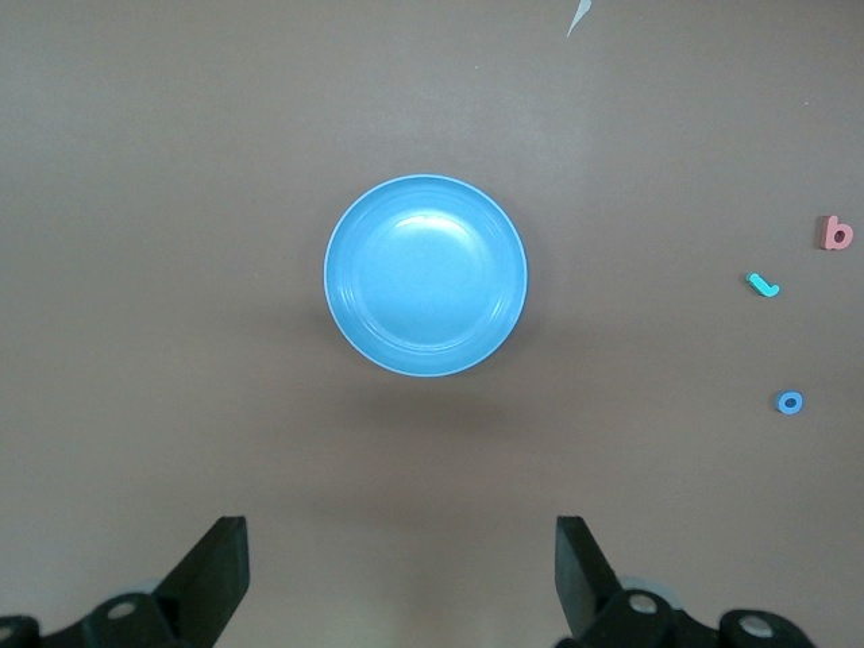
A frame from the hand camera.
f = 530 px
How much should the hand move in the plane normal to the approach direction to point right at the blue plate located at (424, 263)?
2 millimetres to the left, then 96 millimetres up

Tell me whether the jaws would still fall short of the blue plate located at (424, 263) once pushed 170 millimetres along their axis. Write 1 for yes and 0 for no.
1

